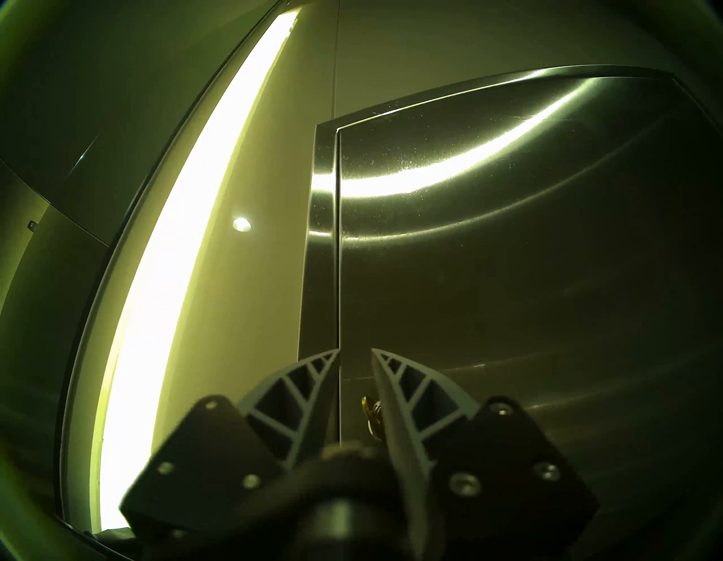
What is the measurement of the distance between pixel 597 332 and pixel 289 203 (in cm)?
23.3

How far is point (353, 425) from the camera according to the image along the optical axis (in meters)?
0.133

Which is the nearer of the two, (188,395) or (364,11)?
(188,395)

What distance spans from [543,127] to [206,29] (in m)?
1.357

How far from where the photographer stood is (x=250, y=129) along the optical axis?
1.158 feet

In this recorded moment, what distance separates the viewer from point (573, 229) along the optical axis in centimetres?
12.9

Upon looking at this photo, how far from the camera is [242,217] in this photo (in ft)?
0.841

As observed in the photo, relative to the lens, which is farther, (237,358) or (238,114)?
(238,114)

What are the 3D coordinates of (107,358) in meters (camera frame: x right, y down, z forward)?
(-0.187, 0.060, 0.175)

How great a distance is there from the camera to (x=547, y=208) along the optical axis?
14.0 cm

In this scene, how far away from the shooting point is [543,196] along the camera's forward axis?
14.4cm

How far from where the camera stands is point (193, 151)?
0.298 m

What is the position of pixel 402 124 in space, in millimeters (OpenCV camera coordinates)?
(40, -136, 233)

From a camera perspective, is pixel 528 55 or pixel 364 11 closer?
pixel 528 55

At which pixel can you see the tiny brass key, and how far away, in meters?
(368,408), 0.133 meters

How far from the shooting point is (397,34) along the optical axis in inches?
14.47

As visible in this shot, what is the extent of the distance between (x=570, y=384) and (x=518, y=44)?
0.372 m

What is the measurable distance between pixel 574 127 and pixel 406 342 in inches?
7.24
